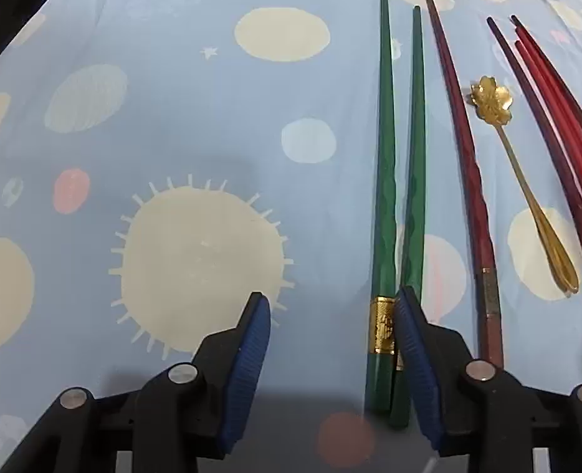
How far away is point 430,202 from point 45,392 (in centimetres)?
16.8

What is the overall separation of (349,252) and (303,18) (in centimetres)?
14.5

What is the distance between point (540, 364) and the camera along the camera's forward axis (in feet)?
0.40

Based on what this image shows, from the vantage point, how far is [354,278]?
13.5 centimetres

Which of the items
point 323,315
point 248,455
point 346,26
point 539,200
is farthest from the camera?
point 346,26

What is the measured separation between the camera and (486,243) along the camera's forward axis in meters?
0.14

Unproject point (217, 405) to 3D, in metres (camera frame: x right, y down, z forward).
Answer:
(-0.016, 0.036, 0.075)

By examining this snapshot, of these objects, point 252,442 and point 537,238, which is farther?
point 537,238

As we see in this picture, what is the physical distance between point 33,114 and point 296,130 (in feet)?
0.46

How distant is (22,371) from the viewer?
0.11 m

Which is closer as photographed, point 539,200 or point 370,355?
point 370,355

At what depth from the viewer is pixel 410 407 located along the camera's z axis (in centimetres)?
11.5

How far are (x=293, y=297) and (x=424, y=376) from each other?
58 millimetres

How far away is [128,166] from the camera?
14.9 centimetres

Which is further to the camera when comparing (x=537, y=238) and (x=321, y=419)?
(x=537, y=238)

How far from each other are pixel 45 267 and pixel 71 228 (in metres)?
0.02

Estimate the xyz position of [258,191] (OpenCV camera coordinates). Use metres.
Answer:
(-0.013, -0.017, 0.148)

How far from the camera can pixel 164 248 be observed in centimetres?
13.5

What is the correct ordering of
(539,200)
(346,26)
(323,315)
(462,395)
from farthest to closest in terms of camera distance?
1. (346,26)
2. (539,200)
3. (323,315)
4. (462,395)

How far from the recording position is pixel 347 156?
0.16m

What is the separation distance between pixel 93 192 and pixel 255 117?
7.8 cm

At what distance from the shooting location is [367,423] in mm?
113

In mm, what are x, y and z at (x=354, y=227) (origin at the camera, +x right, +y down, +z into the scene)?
(24, -3, 143)
